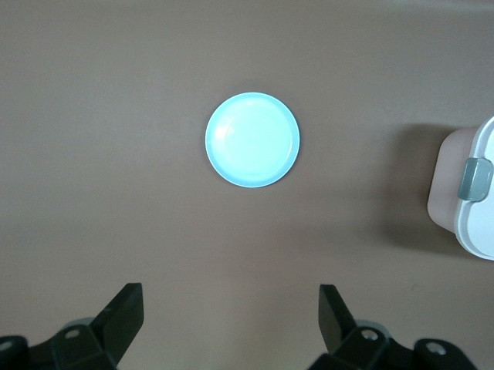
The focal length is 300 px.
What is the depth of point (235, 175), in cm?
60.7
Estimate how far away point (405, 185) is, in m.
0.606
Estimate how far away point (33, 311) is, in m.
0.668
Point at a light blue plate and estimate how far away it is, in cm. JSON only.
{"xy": [252, 136], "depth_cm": 59.8}
